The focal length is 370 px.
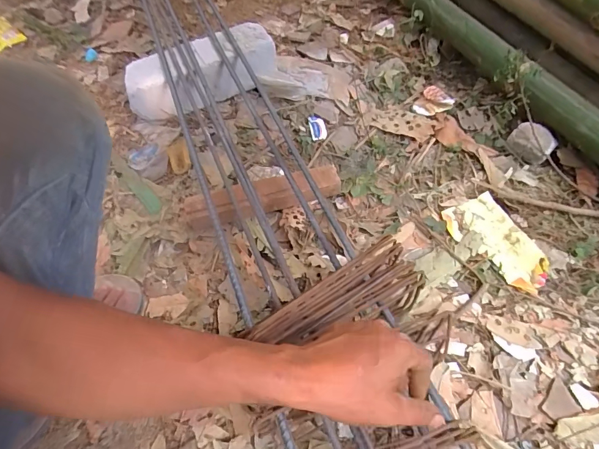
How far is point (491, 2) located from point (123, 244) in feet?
3.13

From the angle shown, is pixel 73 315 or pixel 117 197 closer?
pixel 73 315

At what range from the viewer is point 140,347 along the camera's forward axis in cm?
29.2

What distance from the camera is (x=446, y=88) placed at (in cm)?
82.3

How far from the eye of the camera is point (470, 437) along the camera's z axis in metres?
0.38

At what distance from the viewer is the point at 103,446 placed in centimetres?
49.5

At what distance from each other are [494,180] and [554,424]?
0.40 m

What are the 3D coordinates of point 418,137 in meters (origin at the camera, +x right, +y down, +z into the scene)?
(0.242, -0.178, 0.755)

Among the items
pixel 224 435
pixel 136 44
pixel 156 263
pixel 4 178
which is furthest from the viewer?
pixel 136 44

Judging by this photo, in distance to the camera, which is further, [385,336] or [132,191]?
[132,191]

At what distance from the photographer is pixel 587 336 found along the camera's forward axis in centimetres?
54.6

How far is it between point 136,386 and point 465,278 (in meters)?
0.51

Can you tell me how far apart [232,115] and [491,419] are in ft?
2.47

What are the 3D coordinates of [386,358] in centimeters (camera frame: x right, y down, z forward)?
(7.3, 11.2, 30.9)

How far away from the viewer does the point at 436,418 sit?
0.33 m

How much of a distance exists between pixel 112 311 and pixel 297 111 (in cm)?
61.0

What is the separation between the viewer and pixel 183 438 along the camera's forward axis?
1.597ft

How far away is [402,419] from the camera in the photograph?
0.31 meters

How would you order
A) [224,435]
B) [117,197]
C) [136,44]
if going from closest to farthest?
[224,435] < [117,197] < [136,44]

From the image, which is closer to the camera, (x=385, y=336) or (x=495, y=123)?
(x=385, y=336)

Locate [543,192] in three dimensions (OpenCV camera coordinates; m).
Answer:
(0.438, -0.058, 0.664)

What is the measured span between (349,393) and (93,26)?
1205mm

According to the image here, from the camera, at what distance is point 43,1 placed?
43.54 inches
